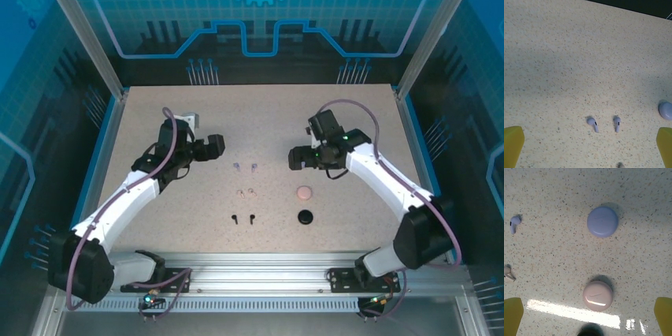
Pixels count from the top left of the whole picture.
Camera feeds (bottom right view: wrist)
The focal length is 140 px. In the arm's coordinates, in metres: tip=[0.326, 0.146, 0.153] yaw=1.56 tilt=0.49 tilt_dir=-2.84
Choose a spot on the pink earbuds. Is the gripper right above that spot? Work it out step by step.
Pink earbuds: pixel (507, 273)
Going straight down, the gripper lands at: (601, 273)
Error right in the image ≈ -0.177 m
Error up in the image ≈ 0.000 m
Image right, in the arm's axes = (cos(yaw), sin(yaw)) = (cos(1.56), sin(1.56)) = (0.011, 1.000)
Image up, in the arm's axes = (-sin(yaw), cos(yaw)) = (-1.000, 0.011)
Move = error right × image right + error up × image up = -0.177 × (0.011, 1.000) + 0.000 × (-1.000, 0.011) = (-0.002, -0.177) m
Goal = tip + move = (0.326, 0.146) + (-0.002, -0.177) = (0.324, -0.031) m
Length of the move = √((-0.002)² + (-0.177)²) = 0.177 m
Lined up (within 0.02 m)? 0.177 ≥ 0.02, so no
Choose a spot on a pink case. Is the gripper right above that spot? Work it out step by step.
Pink case: pixel (597, 296)
Going straight down, the gripper lands at: (601, 273)
Error right in the image ≈ -0.005 m
Error up in the image ≈ -0.032 m
Image right, in the arm's axes = (cos(yaw), sin(yaw)) = (cos(1.56), sin(1.56)) = (0.011, 1.000)
Image up, in the arm's axes = (-sin(yaw), cos(yaw)) = (-1.000, 0.011)
Move = error right × image right + error up × image up = -0.005 × (0.011, 1.000) + (-0.032) × (-1.000, 0.011) = (0.032, -0.005) m
Goal = tip + move = (0.326, 0.146) + (0.032, -0.005) = (0.358, 0.141) m
Length of the move = √(0.032² + (-0.005)²) = 0.032 m
Lined up (within 0.02 m)? 0.032 ≥ 0.02, so no
